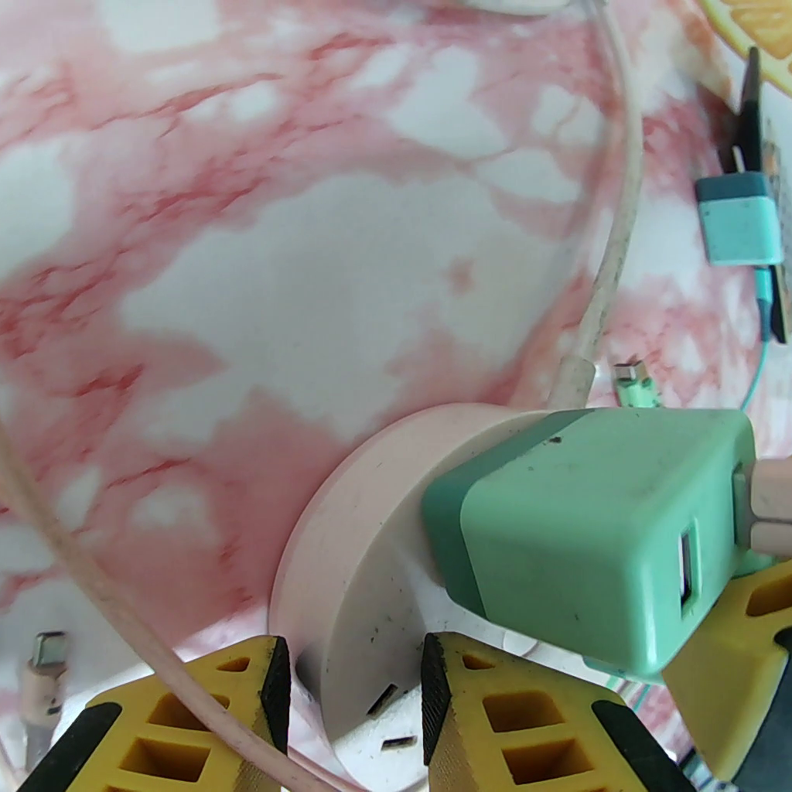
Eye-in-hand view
To aim directly at the round pale-pink plastic socket hub at pixel [351, 542], the end effector must shift, in its own camera frame, up.
Relative to the camera, the round pale-pink plastic socket hub at pixel [351, 542] sits at a depth of 3 in.
